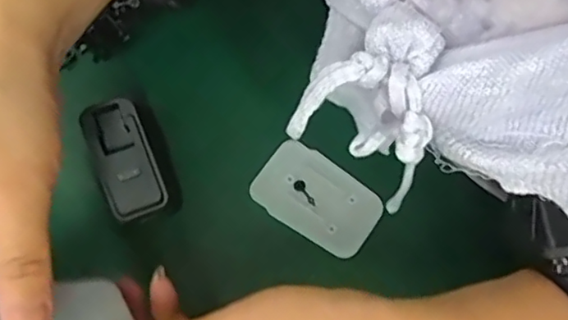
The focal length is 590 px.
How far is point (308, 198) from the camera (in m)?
0.34
